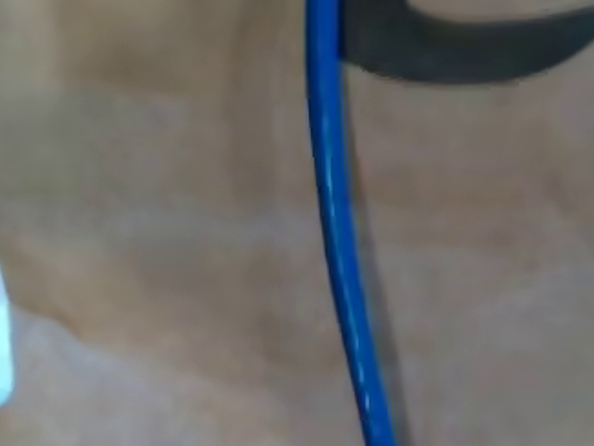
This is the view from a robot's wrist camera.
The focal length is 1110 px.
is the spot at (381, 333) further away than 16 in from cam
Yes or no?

No

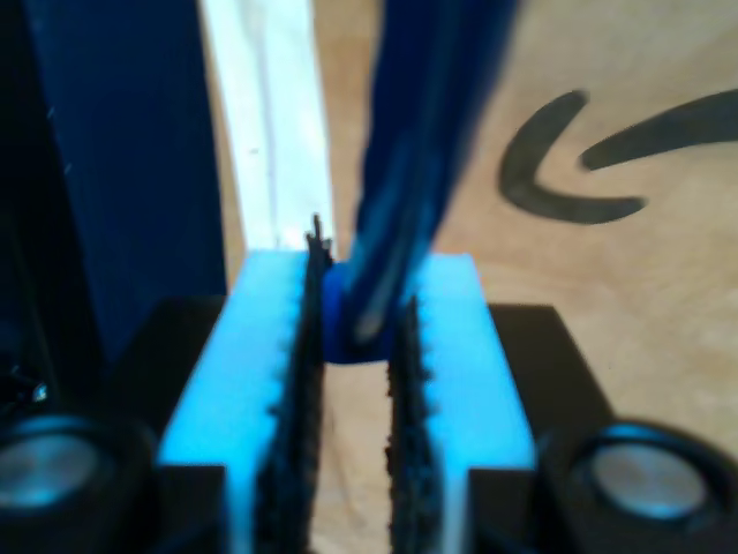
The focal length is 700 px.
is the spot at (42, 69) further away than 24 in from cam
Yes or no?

No

